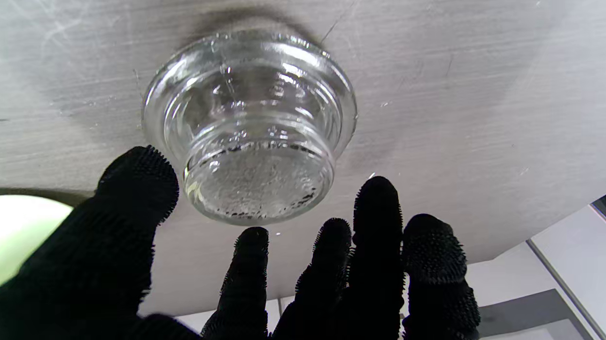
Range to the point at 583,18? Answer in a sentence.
The camera sees the point at 583,18 at a depth of 12.6 centimeters.

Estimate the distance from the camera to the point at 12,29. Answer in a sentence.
The point at 12,29 has a depth from the camera of 8.9 centimeters.

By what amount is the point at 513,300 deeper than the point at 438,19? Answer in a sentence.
The distance from the camera to the point at 513,300 exceeds that to the point at 438,19 by 41.3 centimeters.

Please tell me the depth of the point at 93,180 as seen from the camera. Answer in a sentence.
Judging by eye, the point at 93,180 is 15.7 centimeters from the camera.

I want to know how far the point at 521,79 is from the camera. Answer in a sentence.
Judging by eye, the point at 521,79 is 15.1 centimeters from the camera.

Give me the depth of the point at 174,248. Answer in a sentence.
The distance between the lens and the point at 174,248 is 25.4 centimeters.

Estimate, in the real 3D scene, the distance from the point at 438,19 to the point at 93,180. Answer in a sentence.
The straight-line distance between the point at 438,19 and the point at 93,180 is 20.2 centimeters.

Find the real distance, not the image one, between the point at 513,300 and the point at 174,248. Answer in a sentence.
The distance separating the point at 513,300 and the point at 174,248 is roughly 63.9 centimeters.

